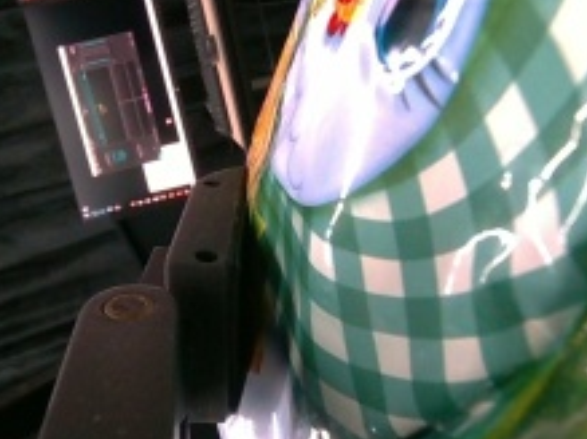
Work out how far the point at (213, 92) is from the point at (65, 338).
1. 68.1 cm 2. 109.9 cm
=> 2
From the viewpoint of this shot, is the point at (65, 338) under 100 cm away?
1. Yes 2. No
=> 2
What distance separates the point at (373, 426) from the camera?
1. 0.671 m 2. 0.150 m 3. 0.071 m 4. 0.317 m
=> 3
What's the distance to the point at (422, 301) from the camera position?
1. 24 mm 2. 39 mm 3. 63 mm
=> 3
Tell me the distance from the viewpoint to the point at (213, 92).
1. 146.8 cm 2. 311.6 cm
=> 1
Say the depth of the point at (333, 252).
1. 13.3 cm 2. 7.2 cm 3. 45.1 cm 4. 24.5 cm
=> 2
